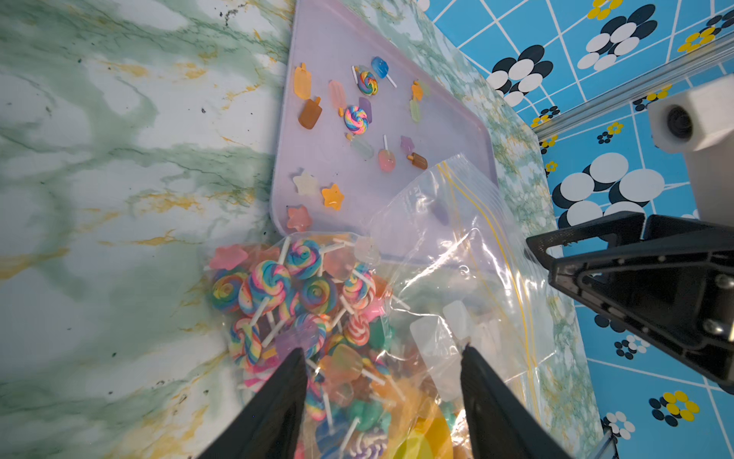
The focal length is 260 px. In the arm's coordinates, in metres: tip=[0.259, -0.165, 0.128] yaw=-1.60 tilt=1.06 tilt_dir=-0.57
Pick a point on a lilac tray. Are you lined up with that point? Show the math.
Lilac tray: at (335, 42)
Spot straight below the gripper: (281, 347)
Offset right in the image ≈ 0.027 m
Offset up in the image ≈ 0.285 m
Image right, in the arm's axes = (cos(yaw), sin(yaw)) = (cos(-1.60), sin(-1.60)) = (-0.029, -1.000)
Image up, in the arm's axes = (-sin(yaw), cos(yaw)) = (1.000, -0.029)
Move = offset right * image right + offset up * image up = 0.027 * (-0.029, -1.000) + 0.285 * (1.000, -0.029) = (0.284, -0.035) m
New position = tip + move = (0.259, -0.165) + (0.284, -0.035) = (0.543, -0.200) m
Distance to move = sqrt(0.284^2 + (-0.035)^2) = 0.286 m
Lined up (within 0.02 m)? 0.286 >= 0.02, so no
